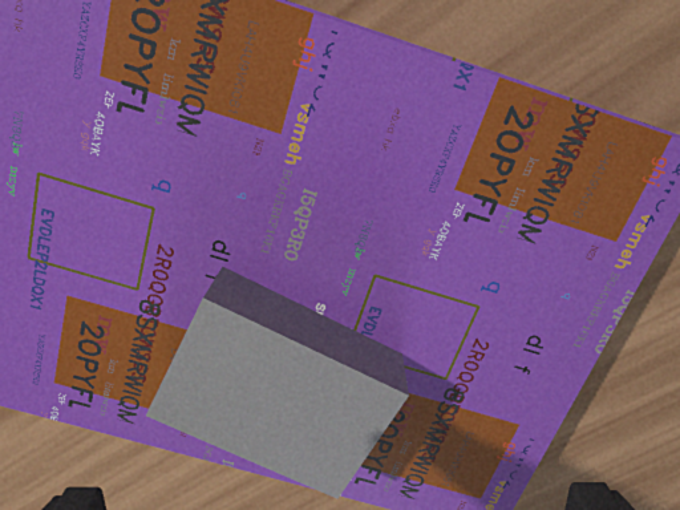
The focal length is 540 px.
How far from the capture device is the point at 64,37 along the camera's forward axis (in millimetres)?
162

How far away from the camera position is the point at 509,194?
176mm

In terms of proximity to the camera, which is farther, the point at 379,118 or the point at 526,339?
the point at 526,339

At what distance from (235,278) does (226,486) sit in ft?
0.376

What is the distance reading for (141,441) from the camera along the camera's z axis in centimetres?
21.4

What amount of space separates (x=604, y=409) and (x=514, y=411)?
48 mm

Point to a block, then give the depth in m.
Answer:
(280, 384), 0.173 m

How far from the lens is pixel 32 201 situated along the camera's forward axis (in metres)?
0.180

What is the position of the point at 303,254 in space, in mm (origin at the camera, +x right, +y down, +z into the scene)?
(-12, 0, 185)

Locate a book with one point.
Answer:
[319, 214]

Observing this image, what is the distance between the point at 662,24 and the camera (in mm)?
173

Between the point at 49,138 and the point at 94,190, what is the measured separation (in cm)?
2.1

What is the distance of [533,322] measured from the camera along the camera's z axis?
191 mm

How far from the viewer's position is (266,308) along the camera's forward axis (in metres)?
0.176

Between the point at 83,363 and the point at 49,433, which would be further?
the point at 49,433

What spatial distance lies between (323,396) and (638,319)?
0.419ft

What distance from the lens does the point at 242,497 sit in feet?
0.806

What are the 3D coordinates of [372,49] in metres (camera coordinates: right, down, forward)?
(0.010, -0.061, 0.161)

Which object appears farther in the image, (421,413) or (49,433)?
(49,433)
